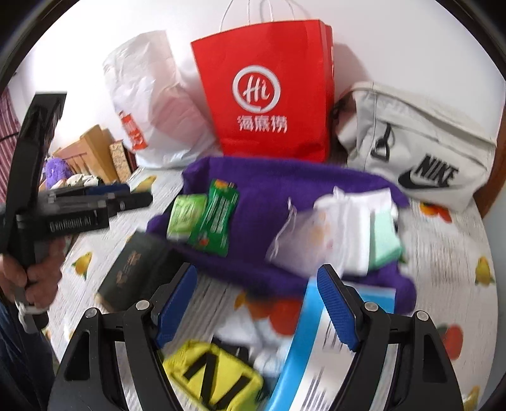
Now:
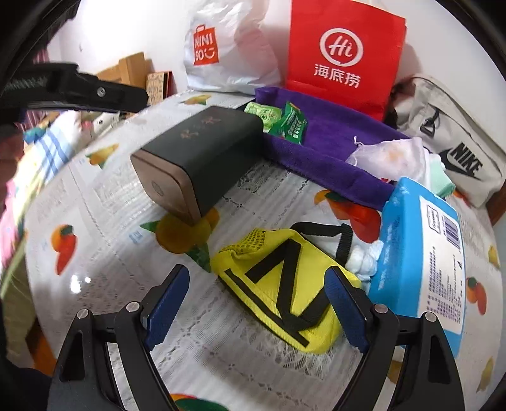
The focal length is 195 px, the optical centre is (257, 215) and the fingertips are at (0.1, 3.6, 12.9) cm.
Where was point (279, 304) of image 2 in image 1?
[202, 395]
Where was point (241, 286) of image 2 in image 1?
[180, 383]
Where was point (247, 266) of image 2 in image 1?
[180, 372]
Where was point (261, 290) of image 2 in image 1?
[191, 386]
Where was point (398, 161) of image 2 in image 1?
[323, 241]
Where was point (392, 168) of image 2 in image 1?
[316, 251]
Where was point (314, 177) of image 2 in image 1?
[234, 280]
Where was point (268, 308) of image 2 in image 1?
[197, 397]
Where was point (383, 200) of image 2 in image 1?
[303, 293]
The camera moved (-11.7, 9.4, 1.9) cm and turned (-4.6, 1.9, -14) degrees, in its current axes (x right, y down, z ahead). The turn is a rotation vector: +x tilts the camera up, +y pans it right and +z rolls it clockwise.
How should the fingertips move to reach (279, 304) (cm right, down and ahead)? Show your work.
Match in image 1: (202, 395)
Lens distortion: too large to triangulate
Depth ≈ 12.0 cm
Right of the camera ≈ 1.5 cm
Down from the camera ≈ 6.0 cm
From the fingertips = (right, down, depth) - fingertips = (1.5, 6.0, 12.0) - (0.1, 3.6, 12.9) = (1.4, 2.4, -0.9) cm
Between the fingers? no
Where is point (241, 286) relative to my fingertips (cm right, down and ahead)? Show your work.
Match in image 1: (180, 383)
Lens distortion: too large to triangulate
Depth ≈ 12.6 cm
Right of the camera ≈ -1.0 cm
Down from the camera ≈ 4.9 cm
From the fingertips = (right, down, depth) - fingertips = (-1.0, 4.9, 12.6) - (0.1, 3.6, 12.9) = (-1.1, 1.3, -0.3) cm
Between the fingers? maybe
